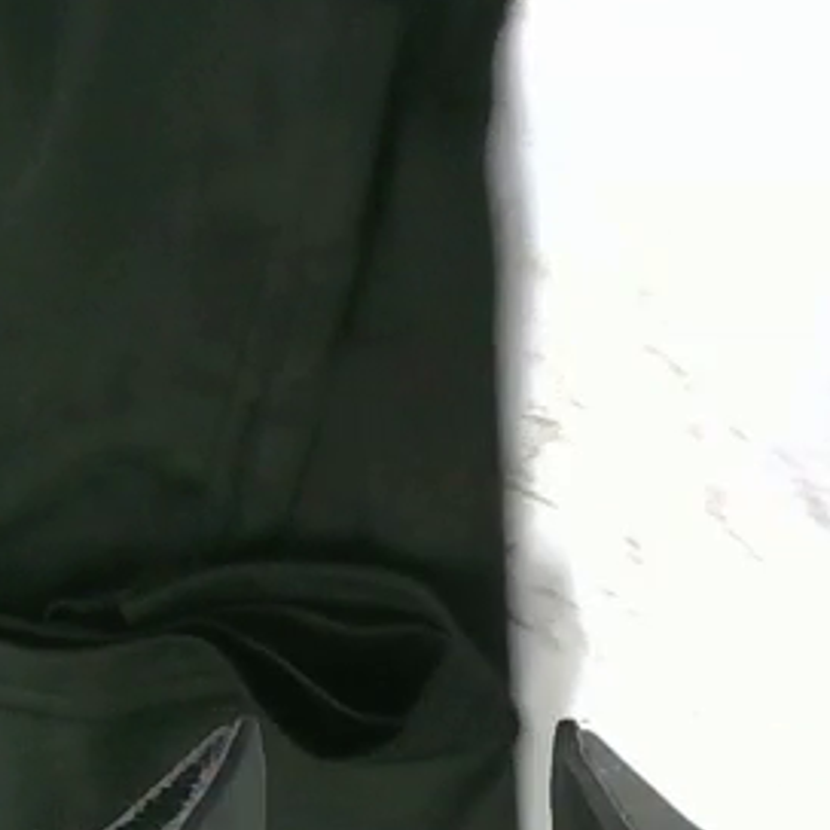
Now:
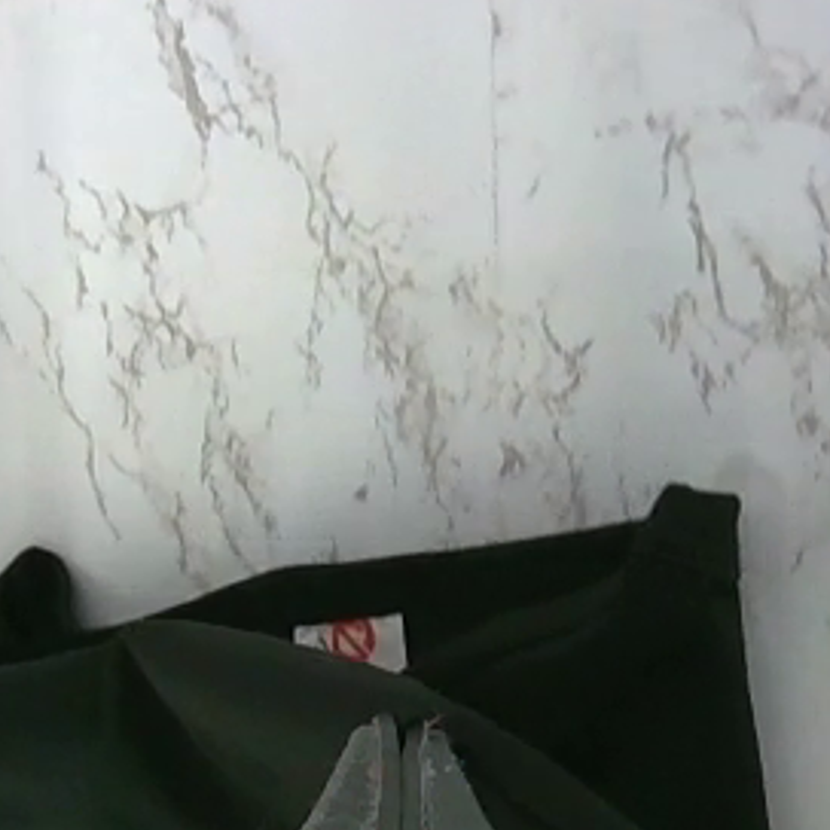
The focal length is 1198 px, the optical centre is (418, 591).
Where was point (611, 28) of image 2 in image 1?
out of view
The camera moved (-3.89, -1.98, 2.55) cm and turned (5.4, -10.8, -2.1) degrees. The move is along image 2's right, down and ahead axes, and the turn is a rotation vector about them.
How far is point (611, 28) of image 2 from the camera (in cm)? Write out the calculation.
In image 1: out of view, so can't triangulate
Estimated depth ≈ 21.6 cm
